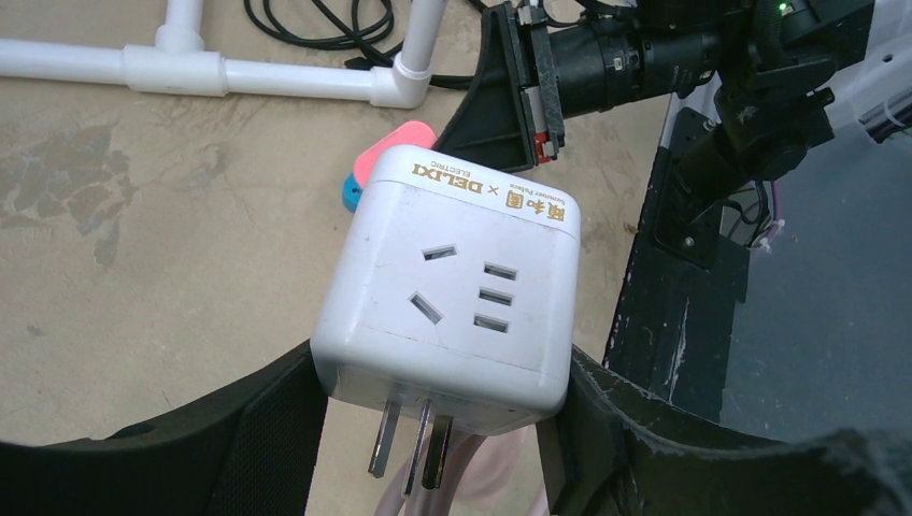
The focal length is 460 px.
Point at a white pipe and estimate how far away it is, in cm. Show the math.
Pixel: (32, 59)
Endpoints: (61, 79), (64, 44)
Size in pixels = sqrt((64 - 61)^2 + (79 - 44)^2) = 35 px
True size ≈ 2.5 cm
Distance = focal length * true size / size in pixels = 460 * 2.5 / 35 = 32.9 cm
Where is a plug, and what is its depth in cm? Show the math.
Pixel: (441, 341)
Endpoints: (328, 292), (568, 368)
Size in pixels = sqrt((568 - 328)^2 + (368 - 292)^2) = 252 px
True size ≈ 5.3 cm
Distance = focal length * true size / size in pixels = 460 * 5.3 / 252 = 9.7 cm
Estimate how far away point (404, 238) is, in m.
0.102
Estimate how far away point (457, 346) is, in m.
0.094
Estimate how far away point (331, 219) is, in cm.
37.0
